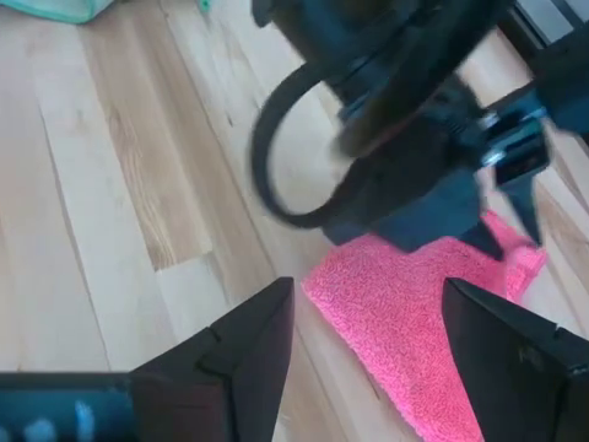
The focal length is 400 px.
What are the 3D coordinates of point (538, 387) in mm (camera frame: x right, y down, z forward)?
(40, 28, 62)

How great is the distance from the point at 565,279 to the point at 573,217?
60 millimetres

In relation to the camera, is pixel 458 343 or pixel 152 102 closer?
pixel 458 343

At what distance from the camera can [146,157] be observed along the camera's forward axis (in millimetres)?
330

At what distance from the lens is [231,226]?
31.1 cm

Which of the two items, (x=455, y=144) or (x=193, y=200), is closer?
(x=455, y=144)

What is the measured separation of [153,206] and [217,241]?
0.185ft

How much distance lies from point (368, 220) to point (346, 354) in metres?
0.14

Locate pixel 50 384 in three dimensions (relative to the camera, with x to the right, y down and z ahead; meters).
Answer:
(-0.022, 0.015, 0.037)

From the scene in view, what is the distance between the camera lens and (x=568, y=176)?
13.48 inches

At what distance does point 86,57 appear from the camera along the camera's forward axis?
365 millimetres

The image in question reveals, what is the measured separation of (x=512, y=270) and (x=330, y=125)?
0.637 ft

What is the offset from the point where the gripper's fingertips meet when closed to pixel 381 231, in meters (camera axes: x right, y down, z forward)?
(0.019, -0.015, 0.072)

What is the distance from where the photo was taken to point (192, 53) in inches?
14.66

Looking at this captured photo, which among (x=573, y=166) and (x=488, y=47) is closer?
(x=573, y=166)

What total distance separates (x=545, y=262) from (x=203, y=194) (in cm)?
28.4

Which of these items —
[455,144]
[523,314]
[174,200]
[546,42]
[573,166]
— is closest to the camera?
[523,314]

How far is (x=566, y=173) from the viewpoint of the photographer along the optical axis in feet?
1.13

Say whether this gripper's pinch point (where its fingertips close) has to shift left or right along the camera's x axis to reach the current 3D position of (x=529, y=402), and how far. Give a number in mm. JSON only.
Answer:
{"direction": "right", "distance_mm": 19}

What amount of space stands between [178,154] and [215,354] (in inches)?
11.38

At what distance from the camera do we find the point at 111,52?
0.37m

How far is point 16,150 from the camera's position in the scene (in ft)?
1.07

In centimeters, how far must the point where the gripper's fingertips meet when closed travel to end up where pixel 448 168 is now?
6.7

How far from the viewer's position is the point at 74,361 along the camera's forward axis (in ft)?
0.89

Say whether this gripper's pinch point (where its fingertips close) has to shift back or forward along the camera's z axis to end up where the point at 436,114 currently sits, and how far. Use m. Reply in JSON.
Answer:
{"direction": "forward", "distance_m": 0.051}

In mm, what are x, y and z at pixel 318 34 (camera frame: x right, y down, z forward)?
(11, -82, 175)

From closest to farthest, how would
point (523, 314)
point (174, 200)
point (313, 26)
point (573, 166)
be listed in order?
point (523, 314)
point (313, 26)
point (174, 200)
point (573, 166)
